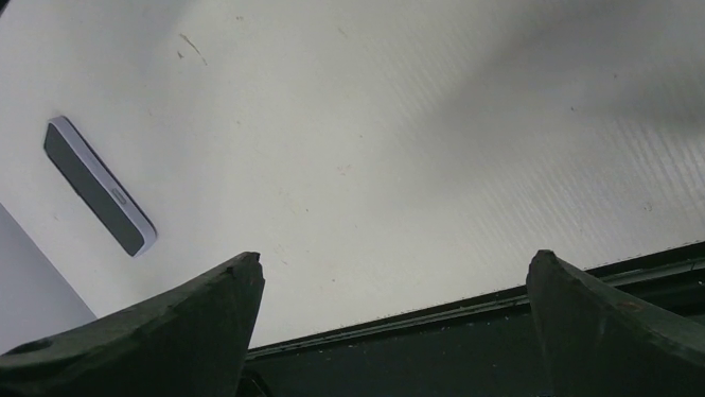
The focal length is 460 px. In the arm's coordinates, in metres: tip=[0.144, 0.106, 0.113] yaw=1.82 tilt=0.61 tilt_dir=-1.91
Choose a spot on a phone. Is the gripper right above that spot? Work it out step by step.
Phone: at (84, 170)
Where the gripper would land: (502, 144)
Error right in the image ≈ -0.410 m
Error up in the image ≈ -0.112 m
Image right, in the arm's axes = (cos(yaw), sin(yaw)) = (cos(1.82), sin(1.82)) = (-0.247, 0.969)
Image up, in the arm's axes = (-sin(yaw), cos(yaw)) = (-0.969, -0.247)
Move = error right * image right + error up * image up = -0.410 * (-0.247, 0.969) + (-0.112) * (-0.969, -0.247) = (0.210, -0.370) m
Target = tip + move = (0.144, 0.106) + (0.210, -0.370) = (0.354, -0.264) m
Distance to move = sqrt(0.210^2 + (-0.370)^2) = 0.425 m
Lined up (within 0.02 m)? 0.425 >= 0.02, so no
